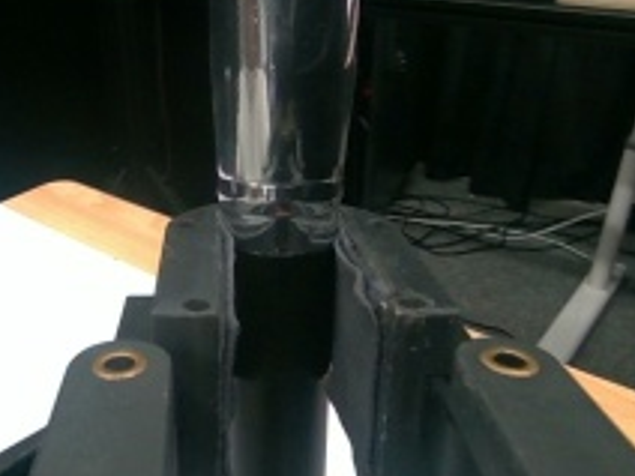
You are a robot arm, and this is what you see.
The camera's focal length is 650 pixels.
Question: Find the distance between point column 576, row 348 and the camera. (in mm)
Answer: 1491 millimetres

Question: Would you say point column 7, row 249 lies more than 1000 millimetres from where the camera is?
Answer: no

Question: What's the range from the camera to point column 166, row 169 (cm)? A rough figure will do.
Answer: 155 centimetres

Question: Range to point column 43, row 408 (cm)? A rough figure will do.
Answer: 34 centimetres

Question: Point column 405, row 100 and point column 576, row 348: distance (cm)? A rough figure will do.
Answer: 74 centimetres

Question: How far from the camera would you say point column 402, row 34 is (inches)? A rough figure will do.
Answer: 60 inches

